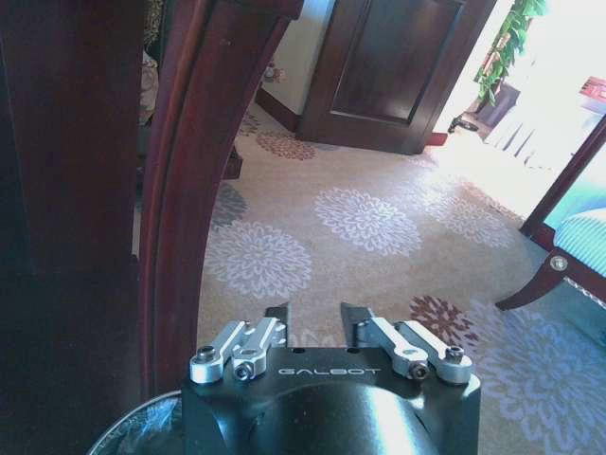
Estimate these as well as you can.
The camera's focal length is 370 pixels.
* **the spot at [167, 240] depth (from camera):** 39 cm
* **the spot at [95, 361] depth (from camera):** 62 cm
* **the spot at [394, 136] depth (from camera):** 212 cm
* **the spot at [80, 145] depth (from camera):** 61 cm
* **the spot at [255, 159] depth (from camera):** 159 cm
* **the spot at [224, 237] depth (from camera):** 110 cm
